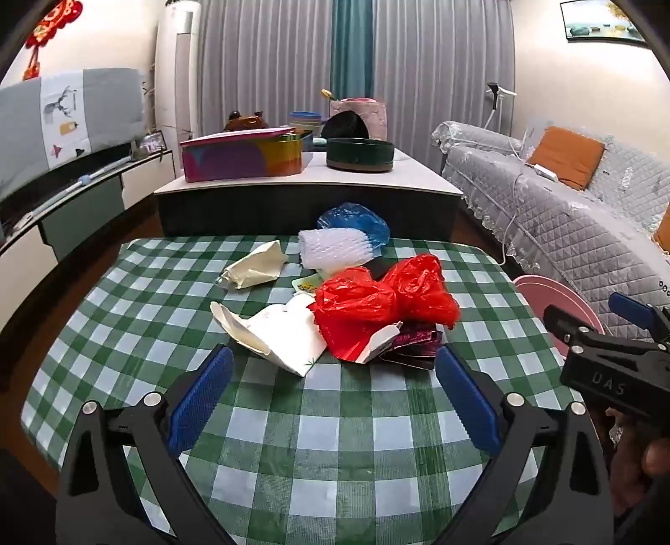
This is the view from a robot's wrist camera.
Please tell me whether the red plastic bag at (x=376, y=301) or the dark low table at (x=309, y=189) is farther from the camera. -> The dark low table.
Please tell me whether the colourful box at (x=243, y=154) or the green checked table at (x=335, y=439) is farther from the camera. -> The colourful box.
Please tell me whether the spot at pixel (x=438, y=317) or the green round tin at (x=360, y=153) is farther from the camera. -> The green round tin at (x=360, y=153).
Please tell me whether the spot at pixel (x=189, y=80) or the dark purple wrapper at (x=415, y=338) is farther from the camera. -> The spot at pixel (x=189, y=80).
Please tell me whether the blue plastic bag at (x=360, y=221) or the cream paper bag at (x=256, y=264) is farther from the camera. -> The blue plastic bag.
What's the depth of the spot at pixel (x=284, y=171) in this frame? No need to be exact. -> Roughly 0.43 m.
